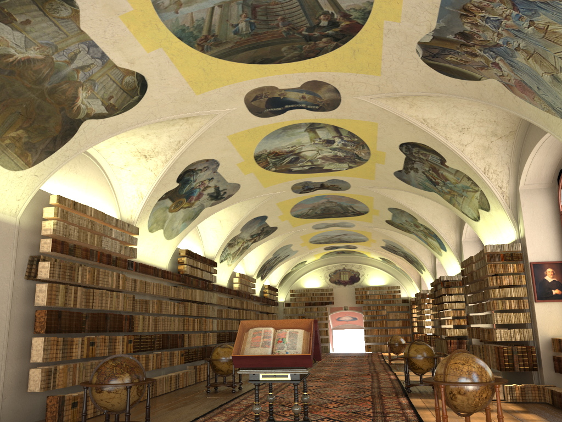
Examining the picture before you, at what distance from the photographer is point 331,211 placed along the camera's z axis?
24.2 meters

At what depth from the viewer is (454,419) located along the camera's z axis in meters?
9.63

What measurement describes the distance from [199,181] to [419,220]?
401 inches

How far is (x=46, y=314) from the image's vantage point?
1005 centimetres

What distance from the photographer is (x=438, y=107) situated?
11733 mm

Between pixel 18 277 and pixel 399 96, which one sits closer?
pixel 18 277

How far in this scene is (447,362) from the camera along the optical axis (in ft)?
24.7

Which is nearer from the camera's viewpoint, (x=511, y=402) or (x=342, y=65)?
(x=342, y=65)

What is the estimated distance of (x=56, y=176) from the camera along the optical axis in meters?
11.6

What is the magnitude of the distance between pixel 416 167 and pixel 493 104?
5.65 meters

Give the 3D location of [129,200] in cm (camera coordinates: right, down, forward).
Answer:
(-451, -59, 1447)

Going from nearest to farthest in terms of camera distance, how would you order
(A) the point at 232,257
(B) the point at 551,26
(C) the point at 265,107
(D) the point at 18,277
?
1. (B) the point at 551,26
2. (D) the point at 18,277
3. (C) the point at 265,107
4. (A) the point at 232,257

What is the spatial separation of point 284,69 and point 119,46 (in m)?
3.62

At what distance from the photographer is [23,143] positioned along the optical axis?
31.0ft

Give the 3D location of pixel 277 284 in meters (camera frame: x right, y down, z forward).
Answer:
(-0.27, 4.93, 37.46)

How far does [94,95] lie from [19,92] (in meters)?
1.52

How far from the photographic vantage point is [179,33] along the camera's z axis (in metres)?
9.21

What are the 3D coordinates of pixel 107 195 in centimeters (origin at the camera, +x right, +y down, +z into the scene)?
(-497, -73, 1397)

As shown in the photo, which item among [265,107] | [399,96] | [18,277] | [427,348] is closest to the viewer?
[18,277]

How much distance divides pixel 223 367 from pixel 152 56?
9.19 metres

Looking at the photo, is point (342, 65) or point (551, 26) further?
point (342, 65)

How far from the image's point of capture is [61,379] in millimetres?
10320

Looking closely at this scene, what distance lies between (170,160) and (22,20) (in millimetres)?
6380
